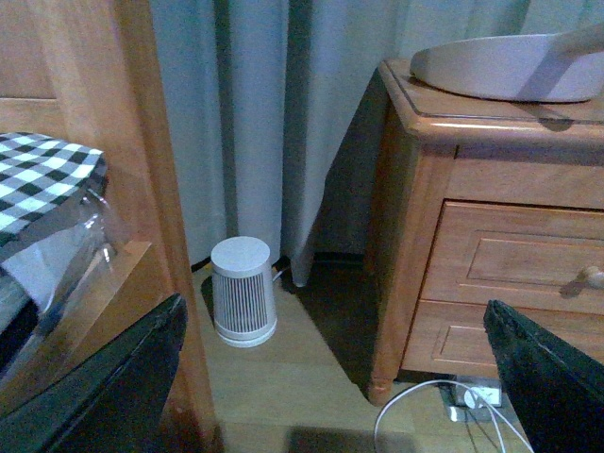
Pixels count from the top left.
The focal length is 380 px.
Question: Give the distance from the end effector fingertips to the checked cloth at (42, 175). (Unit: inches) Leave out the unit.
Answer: 9.9

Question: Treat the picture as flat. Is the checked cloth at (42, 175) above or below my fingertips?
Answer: Above.

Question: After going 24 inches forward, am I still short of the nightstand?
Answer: No.

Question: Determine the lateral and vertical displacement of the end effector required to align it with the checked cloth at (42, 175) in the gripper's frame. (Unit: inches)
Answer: left: 7.4; down: 1.0

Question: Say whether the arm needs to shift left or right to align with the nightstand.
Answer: right

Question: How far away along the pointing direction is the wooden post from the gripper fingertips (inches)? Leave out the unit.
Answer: 9.9

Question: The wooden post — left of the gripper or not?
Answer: Yes.

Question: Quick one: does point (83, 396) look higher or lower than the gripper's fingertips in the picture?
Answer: Lower.

